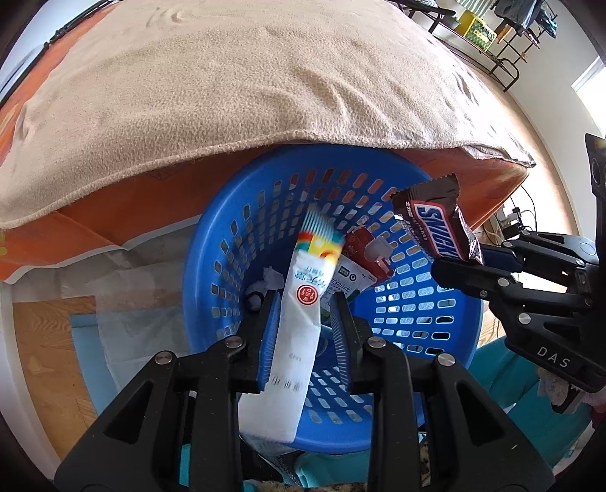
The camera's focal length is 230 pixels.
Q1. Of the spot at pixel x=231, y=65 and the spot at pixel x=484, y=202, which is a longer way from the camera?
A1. the spot at pixel x=484, y=202

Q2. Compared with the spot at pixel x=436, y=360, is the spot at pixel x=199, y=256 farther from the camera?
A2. yep

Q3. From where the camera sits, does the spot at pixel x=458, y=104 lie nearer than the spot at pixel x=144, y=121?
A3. nope

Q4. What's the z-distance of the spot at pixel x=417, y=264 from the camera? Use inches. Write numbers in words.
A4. ten inches

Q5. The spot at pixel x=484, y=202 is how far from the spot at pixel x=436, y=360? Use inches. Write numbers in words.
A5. fourteen inches

